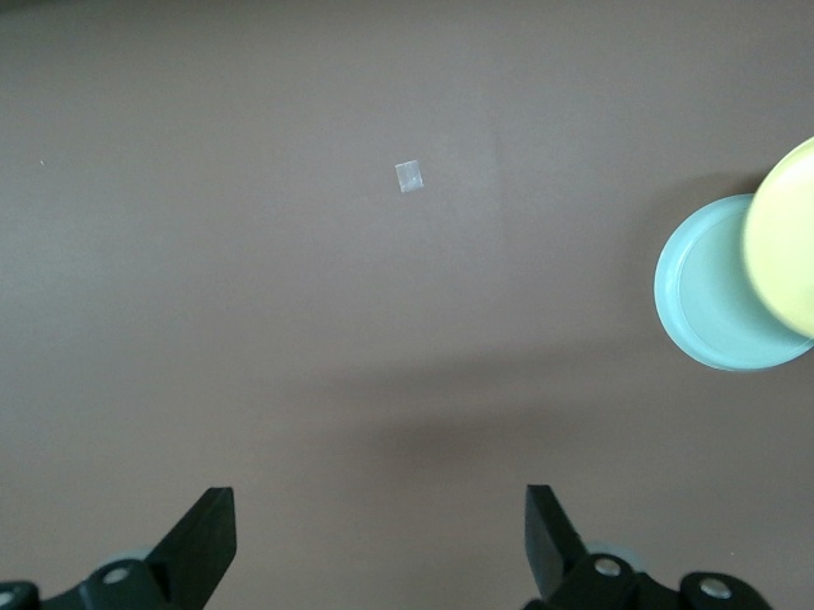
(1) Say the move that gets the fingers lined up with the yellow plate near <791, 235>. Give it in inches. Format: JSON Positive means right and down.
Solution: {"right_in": 12.4, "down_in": -4.0}
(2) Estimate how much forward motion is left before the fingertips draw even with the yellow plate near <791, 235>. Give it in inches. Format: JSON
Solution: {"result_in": 9.3}
